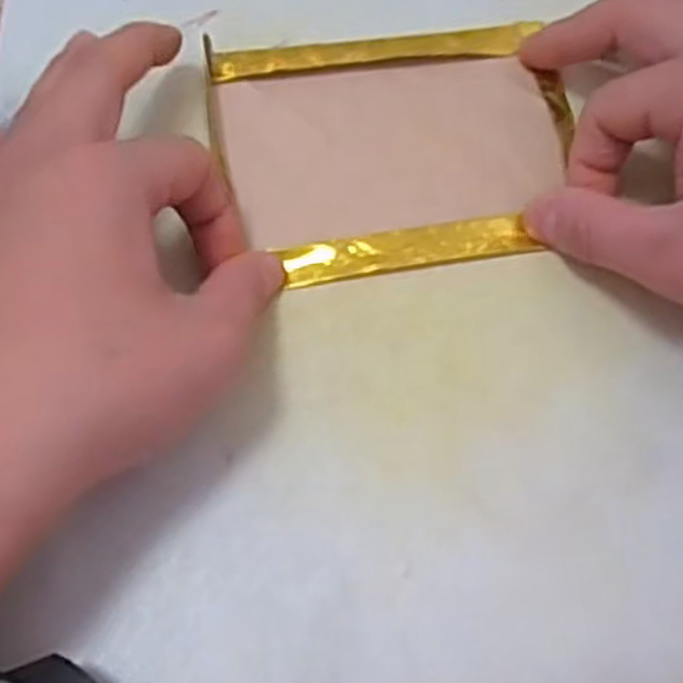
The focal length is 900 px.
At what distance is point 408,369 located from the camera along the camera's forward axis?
11.39 inches

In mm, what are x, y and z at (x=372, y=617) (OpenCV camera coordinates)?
(9, 82, 263)

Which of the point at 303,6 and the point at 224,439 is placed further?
the point at 303,6

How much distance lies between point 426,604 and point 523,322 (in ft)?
0.32

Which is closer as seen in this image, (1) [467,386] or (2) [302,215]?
(1) [467,386]

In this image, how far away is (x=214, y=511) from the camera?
27.6 centimetres

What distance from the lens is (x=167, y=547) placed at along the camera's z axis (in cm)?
27.3

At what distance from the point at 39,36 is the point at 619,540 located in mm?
278

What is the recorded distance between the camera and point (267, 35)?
347mm

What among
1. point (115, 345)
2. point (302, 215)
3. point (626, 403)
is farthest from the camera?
point (302, 215)

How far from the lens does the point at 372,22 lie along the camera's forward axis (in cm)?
35.2

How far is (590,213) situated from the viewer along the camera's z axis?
11.04 inches

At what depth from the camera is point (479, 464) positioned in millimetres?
276

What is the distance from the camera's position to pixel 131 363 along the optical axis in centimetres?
22.9

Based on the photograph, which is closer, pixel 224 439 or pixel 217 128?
pixel 224 439

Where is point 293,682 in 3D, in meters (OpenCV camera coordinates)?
(-0.014, 0.099, 0.257)

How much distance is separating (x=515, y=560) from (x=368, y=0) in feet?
0.73

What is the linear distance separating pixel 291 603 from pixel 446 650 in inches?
1.88

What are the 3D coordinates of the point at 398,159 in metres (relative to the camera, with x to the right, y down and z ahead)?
(0.021, -0.065, 0.325)

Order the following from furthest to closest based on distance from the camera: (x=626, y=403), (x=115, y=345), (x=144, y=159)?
(x=626, y=403) > (x=144, y=159) > (x=115, y=345)

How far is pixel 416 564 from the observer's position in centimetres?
26.7

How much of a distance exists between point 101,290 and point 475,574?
0.445 feet
